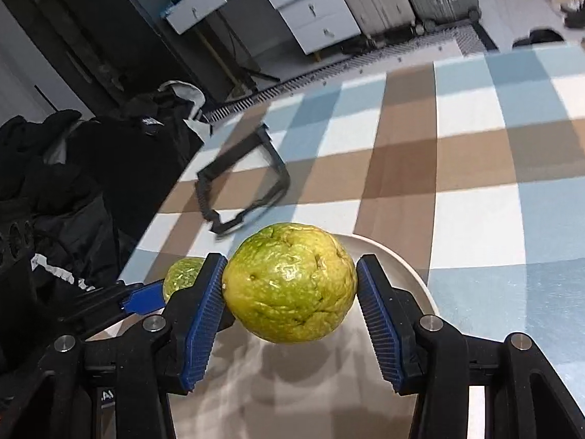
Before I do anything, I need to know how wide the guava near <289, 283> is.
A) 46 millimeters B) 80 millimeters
A) 46 millimeters
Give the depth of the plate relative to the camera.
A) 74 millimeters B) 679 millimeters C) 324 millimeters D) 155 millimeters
D) 155 millimeters
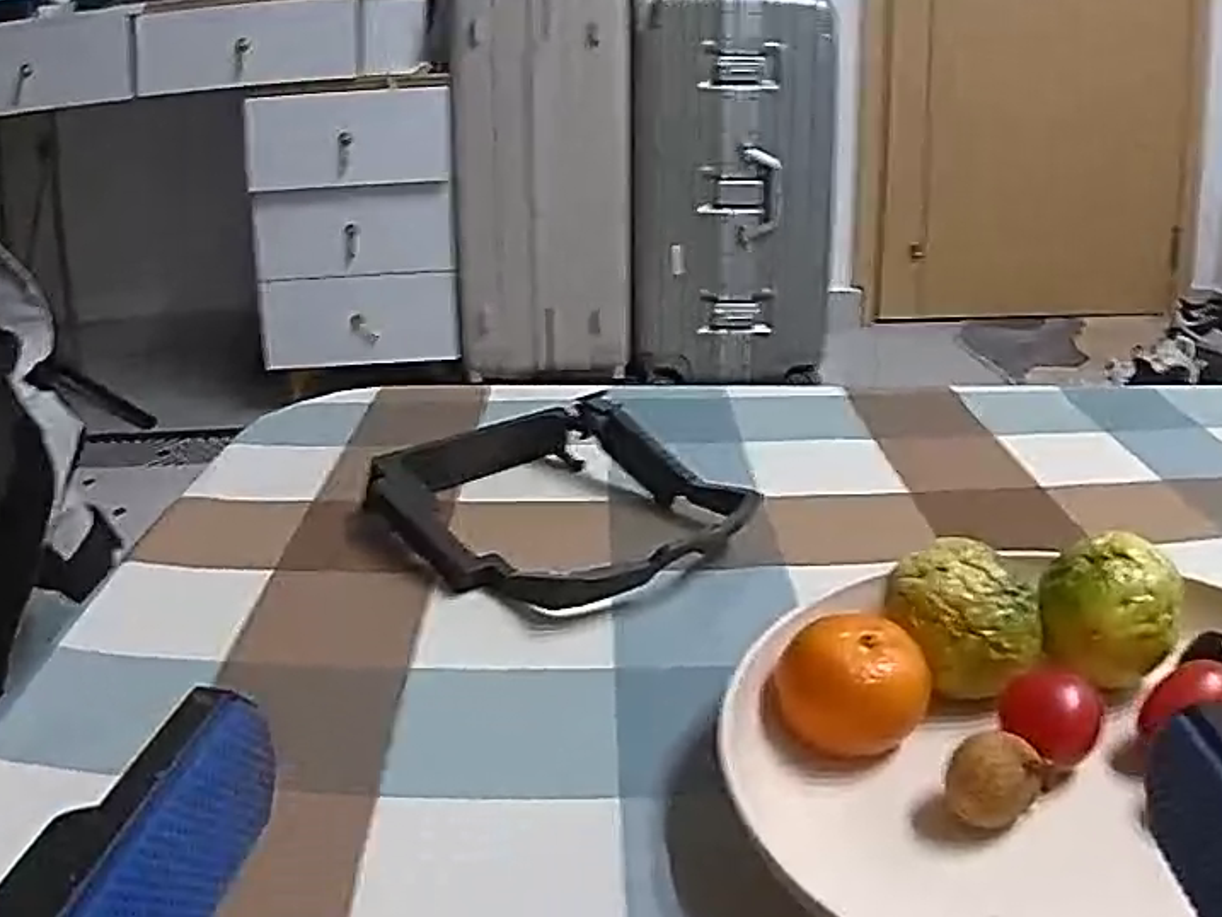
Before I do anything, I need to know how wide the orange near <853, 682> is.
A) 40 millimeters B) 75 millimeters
A) 40 millimeters
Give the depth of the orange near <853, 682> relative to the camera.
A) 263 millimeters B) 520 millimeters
A) 263 millimeters
